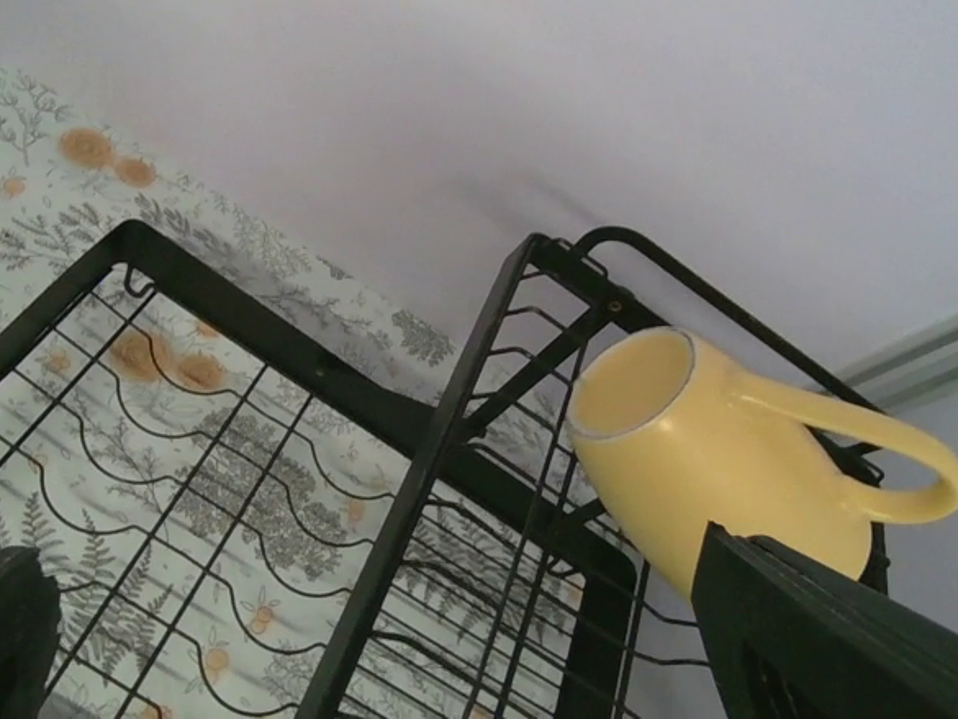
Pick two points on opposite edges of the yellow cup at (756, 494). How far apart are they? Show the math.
Real span ~ 11.9 cm
Opposite edges: (568, 415), (873, 543)
Span in pixels = sqrt((873 - 568)**2 + (543 - 415)**2) = 331 px
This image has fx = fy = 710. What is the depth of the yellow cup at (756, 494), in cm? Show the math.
Depth = focal length * real span / span in pixels = 710 * 11.9 / 331 = 25.5 cm
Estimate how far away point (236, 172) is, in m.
0.547
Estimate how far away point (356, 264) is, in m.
0.575
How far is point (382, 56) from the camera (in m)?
0.431
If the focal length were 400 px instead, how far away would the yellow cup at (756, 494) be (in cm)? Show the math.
Depth = focal length * real span / span in pixels = 400 * 11.9 / 331 = 14.4 cm
